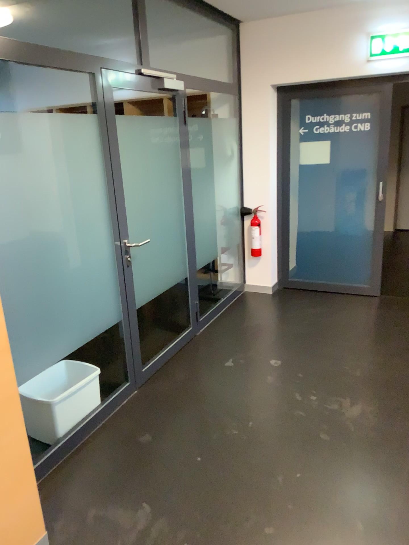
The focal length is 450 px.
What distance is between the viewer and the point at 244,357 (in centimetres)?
339

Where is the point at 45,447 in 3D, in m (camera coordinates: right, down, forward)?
(-0.88, 1.01, 2.51)

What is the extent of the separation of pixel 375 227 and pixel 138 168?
8.20 feet

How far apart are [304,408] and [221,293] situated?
2.05m

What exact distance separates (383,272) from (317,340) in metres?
1.32

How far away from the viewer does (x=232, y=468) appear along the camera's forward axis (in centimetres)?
227

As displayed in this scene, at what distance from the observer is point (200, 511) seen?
202 centimetres

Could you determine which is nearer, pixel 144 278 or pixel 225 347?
pixel 144 278

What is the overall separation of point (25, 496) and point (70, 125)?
1.72 m

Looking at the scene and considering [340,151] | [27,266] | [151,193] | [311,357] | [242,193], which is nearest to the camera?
[27,266]

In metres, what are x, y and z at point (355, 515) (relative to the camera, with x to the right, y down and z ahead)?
(0.66, 1.08, 1.96)

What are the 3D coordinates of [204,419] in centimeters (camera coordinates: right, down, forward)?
(1, 91, 268)

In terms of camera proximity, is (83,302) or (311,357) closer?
(83,302)

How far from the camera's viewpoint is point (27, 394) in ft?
8.28

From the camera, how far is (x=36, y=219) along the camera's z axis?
2145 mm

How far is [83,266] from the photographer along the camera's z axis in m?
2.50

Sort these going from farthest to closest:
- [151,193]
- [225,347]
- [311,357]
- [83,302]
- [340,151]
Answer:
[340,151]
[225,347]
[311,357]
[151,193]
[83,302]

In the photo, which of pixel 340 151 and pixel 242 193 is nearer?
pixel 340 151

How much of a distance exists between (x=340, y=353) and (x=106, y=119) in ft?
7.61

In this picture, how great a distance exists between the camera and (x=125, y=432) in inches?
102

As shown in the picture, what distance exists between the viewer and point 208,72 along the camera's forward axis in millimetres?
4402

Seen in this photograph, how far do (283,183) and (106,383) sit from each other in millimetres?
2657

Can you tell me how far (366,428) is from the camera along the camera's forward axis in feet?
8.24
